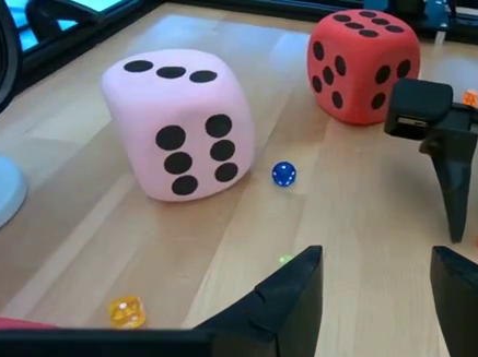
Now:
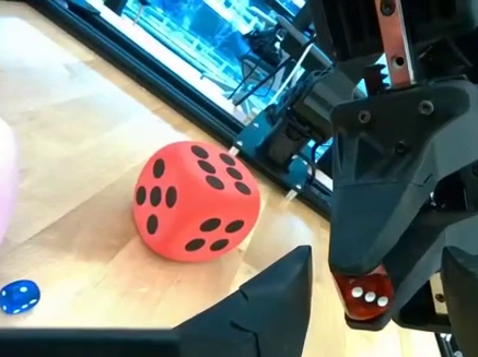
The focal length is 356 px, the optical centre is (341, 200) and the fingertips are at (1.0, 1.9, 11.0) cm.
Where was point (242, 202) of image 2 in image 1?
[400, 41]
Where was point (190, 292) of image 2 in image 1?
[394, 141]
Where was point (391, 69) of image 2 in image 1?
out of view
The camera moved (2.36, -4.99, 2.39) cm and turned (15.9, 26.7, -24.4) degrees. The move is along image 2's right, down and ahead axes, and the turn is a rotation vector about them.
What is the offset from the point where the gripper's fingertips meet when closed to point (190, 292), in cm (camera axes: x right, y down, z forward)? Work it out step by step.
Same point in image 1: (394, 141)
Lens distortion: small
Corrected for the turn = (394, 141) rotated by (-15.9, -26.7, 24.4) degrees = (227, 230)
Shift in y = 230 − 292 = -62 px
Pixels from centre = 230 − 200 = 30 px
Depth = (focal length × move down − pixels from centre × move ahead) / shift = (356 × (-4.99) − 30 × 2.39) / (-62) = (-1776.44 − 71.7) / (-62) = -1848.14 / (-62) = 29.8 cm
Right of the camera = (x − centre x) × depth / focal length = (190 − 341) × 29.8 / 356 = -12.6 cm
Down from the camera = (y − centre y) × depth / focal length = (292 − 200) × 29.8 / 356 = 7.7 cm
Offset = (right, down, depth) − fingertips = (-12.6, 7.7, 29.8) − (1.0, 1.9, 11.0) = (-13.6, 5.8, 18.8) cm
Between the fingers? no
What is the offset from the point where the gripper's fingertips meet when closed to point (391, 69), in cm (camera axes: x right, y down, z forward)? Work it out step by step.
Same point in image 1: out of view, so can't triangulate
Depth by eye ≈ 13.7 cm
Right of the camera = (x − centre x) × depth / focal length = (391 − 341) × 13.7 / 356 = 1.9 cm
Down from the camera = (y − centre y) × depth / focal length = (69 − 200) × 13.7 / 356 = -5.0 cm
Offset = (right, down, depth) − fingertips = (1.9, -5.0, 13.7) − (1.0, 1.9, 11.0) = (0.9, -6.9, 2.7) cm
Between the fingers? no
